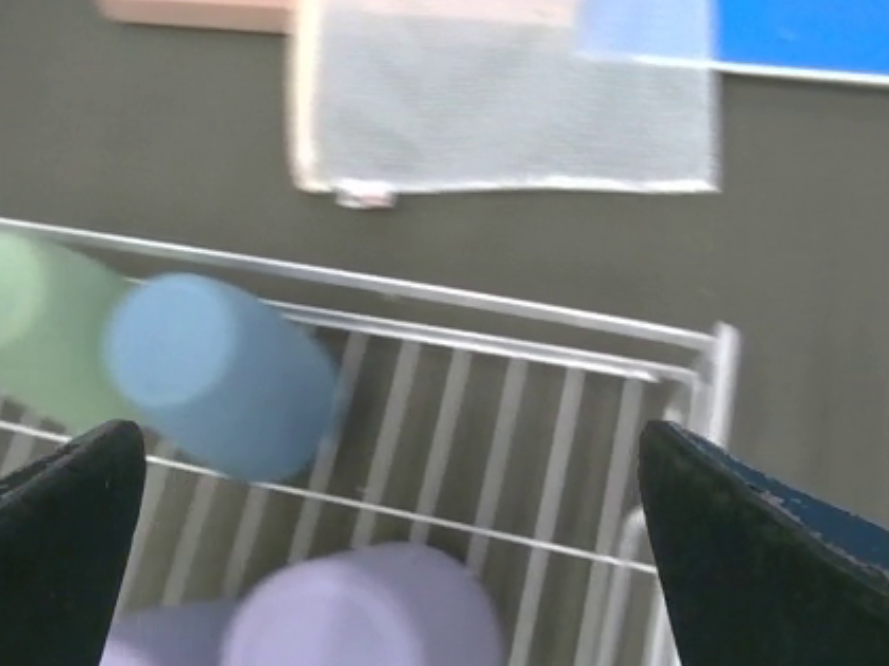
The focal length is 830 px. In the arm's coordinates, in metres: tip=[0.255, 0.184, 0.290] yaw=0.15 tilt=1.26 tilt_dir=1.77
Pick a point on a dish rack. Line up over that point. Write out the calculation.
Dish rack: at (483, 447)
Where the gripper would land: (495, 578)
Offset right in the image ≈ -0.003 m
Offset up in the image ≈ 0.064 m
Image right, in the arm's axes = (cos(yaw), sin(yaw)) = (cos(0.15), sin(0.15)) = (0.989, 0.149)
Image up, in the arm's axes = (-sin(yaw), cos(yaw)) = (-0.149, 0.989)
Move = offset right · image right + offset up · image up = -0.003 · (0.989, 0.149) + 0.064 · (-0.149, 0.989) = (-0.013, 0.063) m
Goal = tip + move = (0.255, 0.184) + (-0.013, 0.063) = (0.242, 0.247) m
Distance to move = √((-0.013)² + 0.063²) = 0.064 m
Already lined up (within 0.02 m)? 0.064 ≥ 0.02, so no
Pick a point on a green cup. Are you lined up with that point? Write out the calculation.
Green cup: at (17, 307)
Where the gripper would land: (495, 578)
Offset right in the image ≈ -0.170 m
Offset up in the image ≈ 0.089 m
Image right, in the arm's axes = (cos(yaw), sin(yaw)) = (cos(0.15), sin(0.15)) = (0.989, 0.149)
Image up, in the arm's axes = (-sin(yaw), cos(yaw)) = (-0.149, 0.989)
Move = offset right · image right + offset up · image up = -0.170 · (0.989, 0.149) + 0.089 · (-0.149, 0.989) = (-0.181, 0.063) m
Goal = tip + move = (0.255, 0.184) + (-0.181, 0.063) = (0.074, 0.247) m
Distance to move = √((-0.181)² + 0.063²) = 0.192 m
Lined up (within 0.02 m)? 0.192 ≥ 0.02, so no
